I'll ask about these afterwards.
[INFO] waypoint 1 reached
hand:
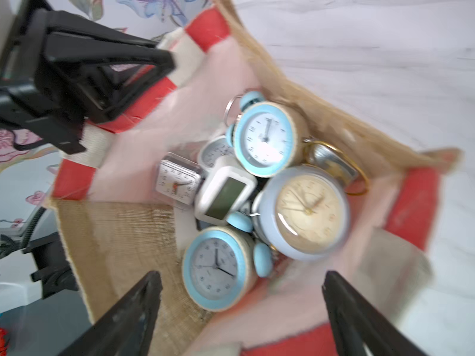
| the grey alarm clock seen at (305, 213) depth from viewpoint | 18.6 cm |
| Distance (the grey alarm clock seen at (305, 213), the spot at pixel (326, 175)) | 3.9 cm |
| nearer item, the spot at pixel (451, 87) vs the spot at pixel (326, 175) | the spot at pixel (326, 175) |
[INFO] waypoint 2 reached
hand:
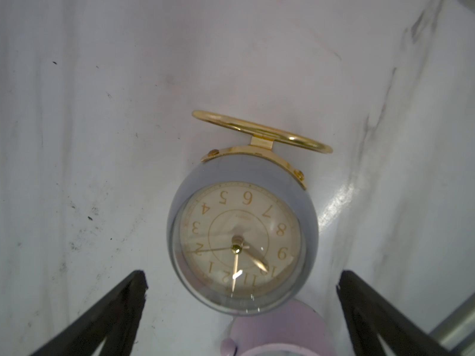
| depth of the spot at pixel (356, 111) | 13.1 cm |
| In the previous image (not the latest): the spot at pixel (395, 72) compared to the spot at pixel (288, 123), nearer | the spot at pixel (288, 123) |
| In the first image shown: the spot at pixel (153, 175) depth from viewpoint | 26.8 cm |
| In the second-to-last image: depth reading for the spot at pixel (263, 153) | 23.4 cm |
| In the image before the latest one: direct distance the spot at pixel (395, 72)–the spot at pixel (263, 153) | 28.3 cm |
